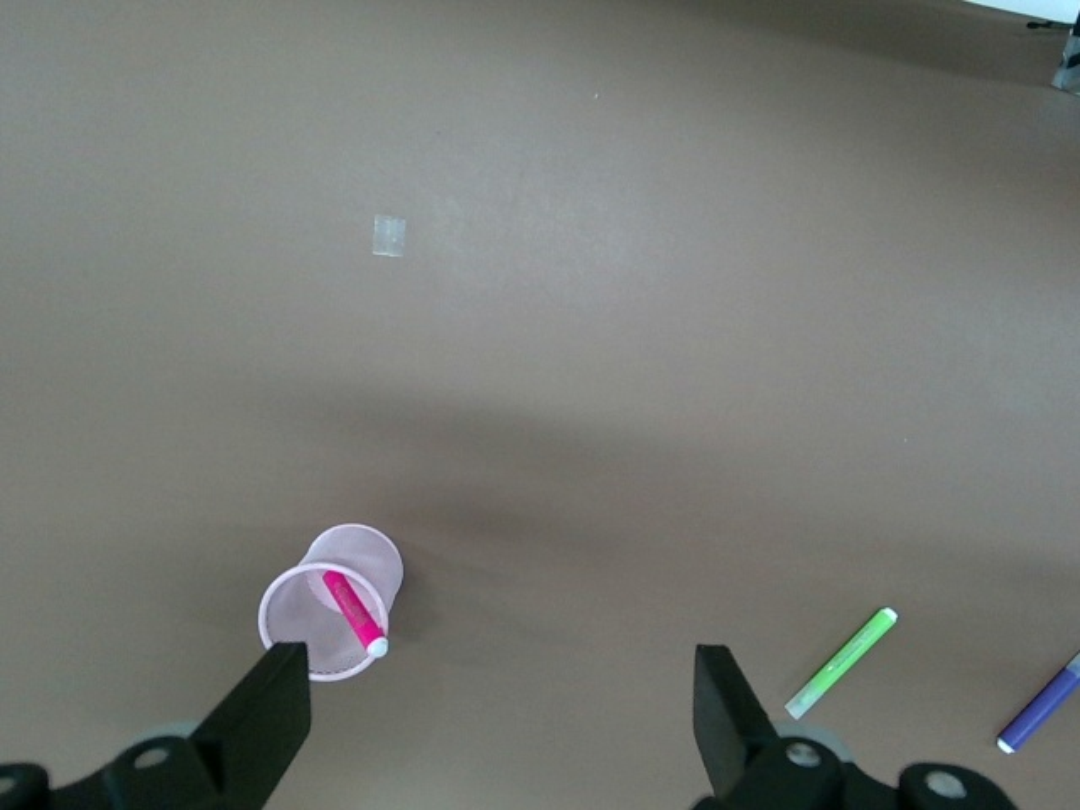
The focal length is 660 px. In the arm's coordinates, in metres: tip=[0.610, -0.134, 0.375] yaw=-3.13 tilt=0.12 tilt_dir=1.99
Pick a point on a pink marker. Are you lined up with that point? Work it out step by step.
Pink marker: pixel (365, 628)
Where the gripper would land: (511, 399)
Gap right in the picture ≈ -0.107 m
Gap up in the picture ≈ -0.144 m
Picture right, in the arm's axes = (cos(yaw), sin(yaw)) = (cos(-3.13), sin(-3.13)) = (-1.000, -0.012)
Picture up, in the arm's axes = (-sin(yaw), cos(yaw)) = (0.012, -1.000)
Move = gap right * picture right + gap up * picture up = -0.107 * (-1.000, -0.012) + (-0.144) * (0.012, -1.000) = (0.105, 0.145) m
Target = tip + move = (0.610, -0.134) + (0.105, 0.145) = (0.715, 0.011) m
Length of the move = sqrt(0.105^2 + 0.145^2) = 0.179 m
Lined up (within 0.02 m)? 0.179 >= 0.02, so no
